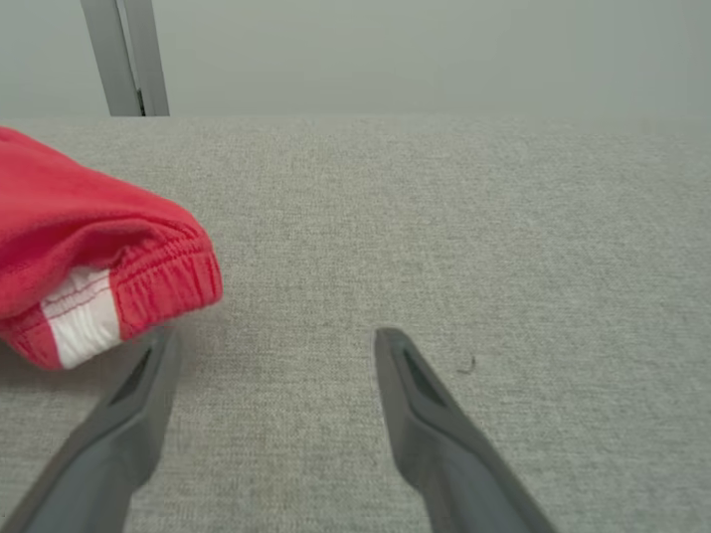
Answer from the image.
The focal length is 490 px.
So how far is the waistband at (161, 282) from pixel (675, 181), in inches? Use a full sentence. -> The Euclidean distance from the waistband at (161, 282) to pixel (675, 181) measures 10.7 in.
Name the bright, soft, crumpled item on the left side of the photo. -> A piece of clothing
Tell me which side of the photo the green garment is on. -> The garment is red, and it's on the left.
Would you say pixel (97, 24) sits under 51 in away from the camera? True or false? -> True
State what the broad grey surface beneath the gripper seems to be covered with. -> Woven fabric
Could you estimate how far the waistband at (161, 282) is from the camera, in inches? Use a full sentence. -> The z-distance from the camera to the waistband at (161, 282) is 4.7 in.
